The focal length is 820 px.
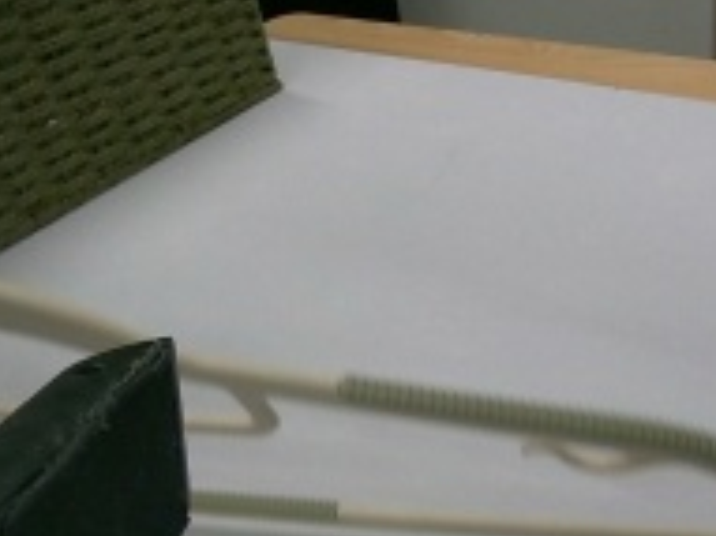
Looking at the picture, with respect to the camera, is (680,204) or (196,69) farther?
(196,69)

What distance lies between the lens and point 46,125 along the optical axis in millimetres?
468

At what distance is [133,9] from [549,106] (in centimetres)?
24.2

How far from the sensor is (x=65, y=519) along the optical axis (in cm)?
7.2

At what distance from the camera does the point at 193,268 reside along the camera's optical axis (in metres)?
0.410

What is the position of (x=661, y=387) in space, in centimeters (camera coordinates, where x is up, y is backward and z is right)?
(-4.1, -27.1, 10.5)

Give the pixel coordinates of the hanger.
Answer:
(537, 421)

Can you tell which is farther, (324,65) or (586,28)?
(586,28)

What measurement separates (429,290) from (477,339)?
0.041 m

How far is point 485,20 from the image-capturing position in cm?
174.7

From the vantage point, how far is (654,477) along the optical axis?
0.241 meters

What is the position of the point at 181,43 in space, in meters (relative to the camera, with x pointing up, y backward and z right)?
(0.134, -0.512, -0.103)

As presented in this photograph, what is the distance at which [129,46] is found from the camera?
489 mm

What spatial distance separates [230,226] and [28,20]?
5.85 inches

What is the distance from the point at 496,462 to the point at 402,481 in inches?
1.24

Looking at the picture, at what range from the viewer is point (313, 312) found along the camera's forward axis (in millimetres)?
356

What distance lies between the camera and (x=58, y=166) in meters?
0.476

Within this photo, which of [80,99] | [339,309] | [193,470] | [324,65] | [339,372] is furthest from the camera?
[324,65]
